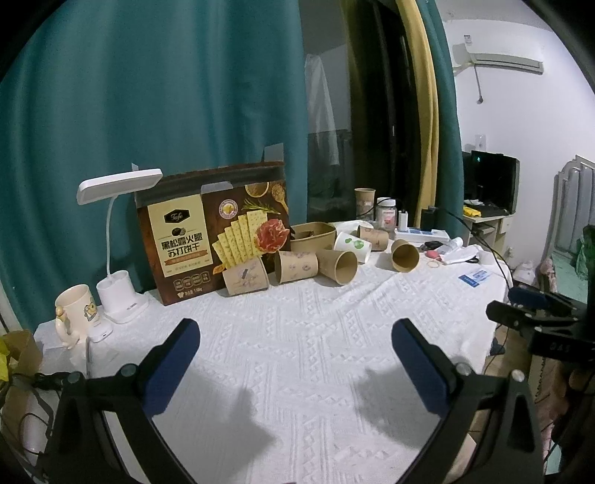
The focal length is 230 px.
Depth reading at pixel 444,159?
Approx. 919 millimetres.
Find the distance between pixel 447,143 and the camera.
Approx. 873 millimetres.
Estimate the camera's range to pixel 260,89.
Approx. 475 millimetres.
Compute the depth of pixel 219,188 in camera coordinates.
Approx. 426 millimetres.
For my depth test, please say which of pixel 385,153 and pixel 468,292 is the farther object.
Pixel 385,153.
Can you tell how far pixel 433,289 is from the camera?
Approx. 423 millimetres.
